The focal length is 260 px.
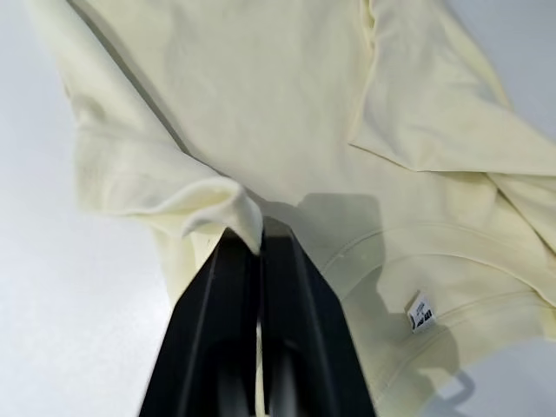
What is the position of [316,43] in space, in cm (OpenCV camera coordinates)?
(2.6, -11.9, 17.7)

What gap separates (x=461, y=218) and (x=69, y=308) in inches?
8.73

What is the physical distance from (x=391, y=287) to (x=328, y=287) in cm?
9.5

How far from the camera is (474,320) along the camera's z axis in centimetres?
14.2

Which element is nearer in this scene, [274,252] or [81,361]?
[274,252]

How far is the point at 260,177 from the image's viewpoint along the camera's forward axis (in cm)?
15.4

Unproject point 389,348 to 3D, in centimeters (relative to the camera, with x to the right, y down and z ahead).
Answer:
(5.8, 6.7, 13.7)

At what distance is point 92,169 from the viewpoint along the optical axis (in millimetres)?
137

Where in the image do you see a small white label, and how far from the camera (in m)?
(420, 313), 0.142 m

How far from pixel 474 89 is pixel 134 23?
221 mm

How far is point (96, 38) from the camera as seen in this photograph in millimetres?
151

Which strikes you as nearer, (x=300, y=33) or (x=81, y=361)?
(x=81, y=361)

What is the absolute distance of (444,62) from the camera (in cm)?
17.3

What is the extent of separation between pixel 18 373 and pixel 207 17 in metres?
0.231

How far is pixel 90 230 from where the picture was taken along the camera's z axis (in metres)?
0.143

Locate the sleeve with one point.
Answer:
(173, 186)

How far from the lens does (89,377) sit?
12.9 centimetres

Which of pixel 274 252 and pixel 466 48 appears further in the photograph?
pixel 466 48

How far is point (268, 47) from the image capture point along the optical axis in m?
0.177
